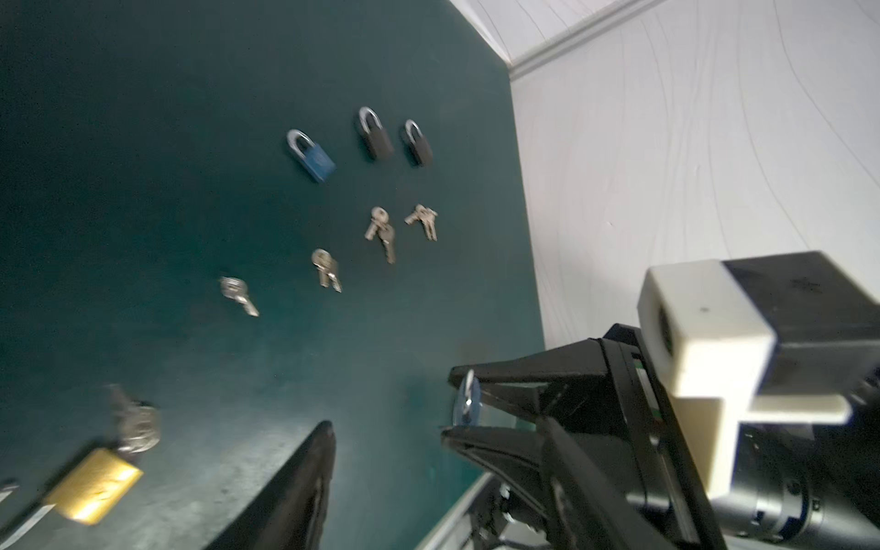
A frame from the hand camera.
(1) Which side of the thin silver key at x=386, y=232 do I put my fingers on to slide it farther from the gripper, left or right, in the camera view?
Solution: right
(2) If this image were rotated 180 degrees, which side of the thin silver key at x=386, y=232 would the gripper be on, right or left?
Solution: left
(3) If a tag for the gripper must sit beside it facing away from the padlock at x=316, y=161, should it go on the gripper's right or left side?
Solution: right
